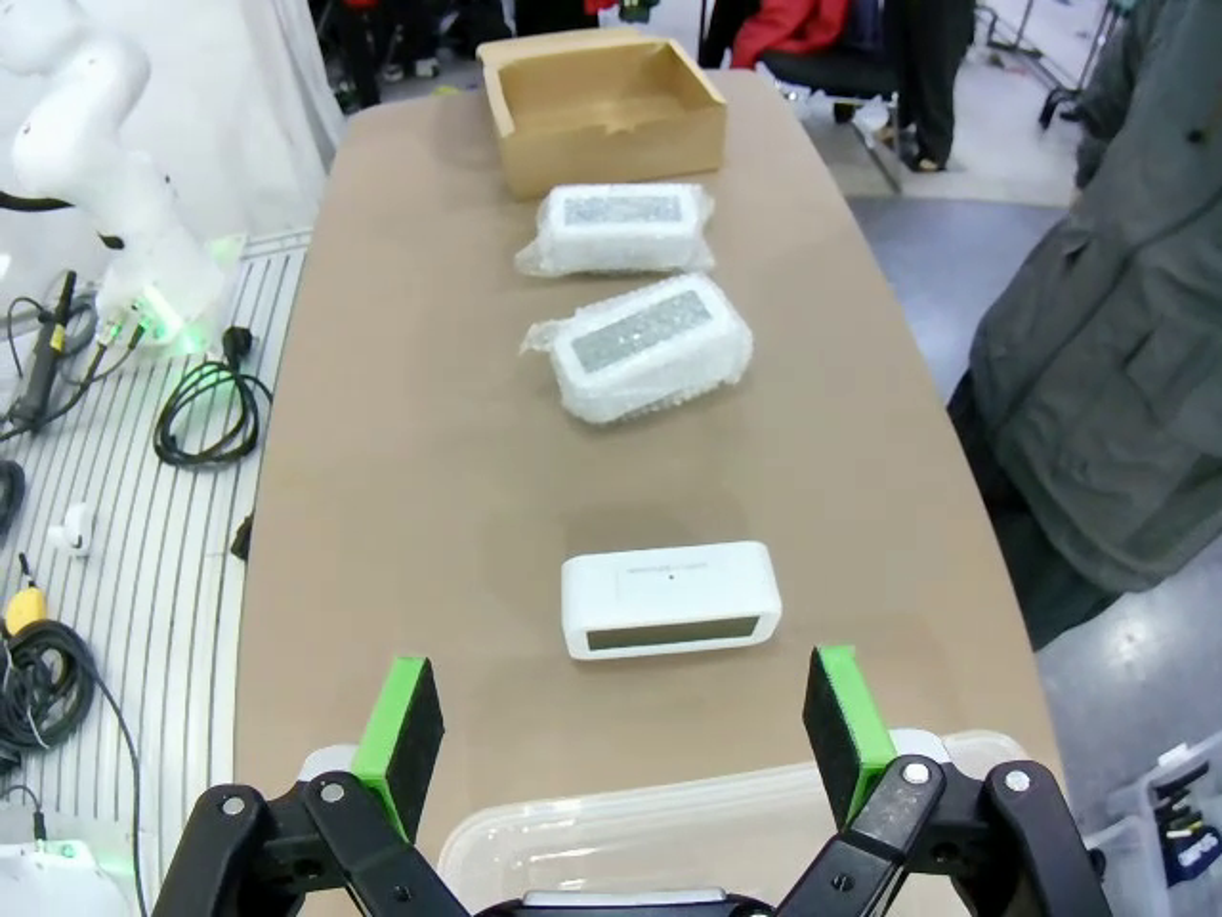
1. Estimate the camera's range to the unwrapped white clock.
41.1 centimeters
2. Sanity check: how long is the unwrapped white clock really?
13.1 centimeters
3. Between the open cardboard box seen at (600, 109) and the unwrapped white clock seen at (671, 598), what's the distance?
67.4 centimeters
